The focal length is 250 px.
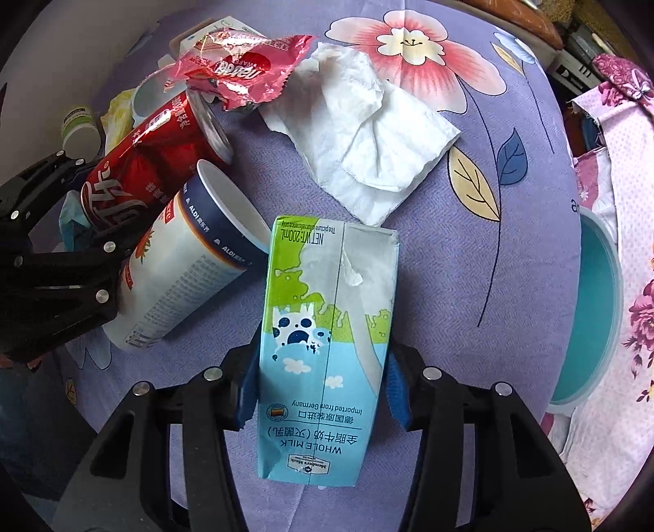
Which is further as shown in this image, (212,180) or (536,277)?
(536,277)

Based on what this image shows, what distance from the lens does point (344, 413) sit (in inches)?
3.40

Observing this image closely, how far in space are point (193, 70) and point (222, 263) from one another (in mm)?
143

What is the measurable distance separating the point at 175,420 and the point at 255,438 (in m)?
0.086

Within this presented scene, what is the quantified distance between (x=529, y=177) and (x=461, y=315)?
0.114m

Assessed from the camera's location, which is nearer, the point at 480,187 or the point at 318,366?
the point at 318,366

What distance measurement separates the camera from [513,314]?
4.64 inches

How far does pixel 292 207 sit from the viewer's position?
139 millimetres

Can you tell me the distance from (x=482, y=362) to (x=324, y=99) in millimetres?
188

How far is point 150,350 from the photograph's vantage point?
0.137 m

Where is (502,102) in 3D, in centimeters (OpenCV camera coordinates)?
(14.8, -13.3, 13.5)

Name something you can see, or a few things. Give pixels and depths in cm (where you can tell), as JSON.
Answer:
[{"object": "milk carton", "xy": [327, 348], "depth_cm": 8.9}, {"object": "teal bin", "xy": [592, 311]}]

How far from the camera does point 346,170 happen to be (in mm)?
132

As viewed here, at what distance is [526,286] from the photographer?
11.9 centimetres

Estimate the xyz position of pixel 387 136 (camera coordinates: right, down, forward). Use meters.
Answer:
(0.037, -0.074, 0.130)

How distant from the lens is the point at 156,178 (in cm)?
10.7

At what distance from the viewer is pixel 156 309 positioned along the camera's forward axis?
99 millimetres
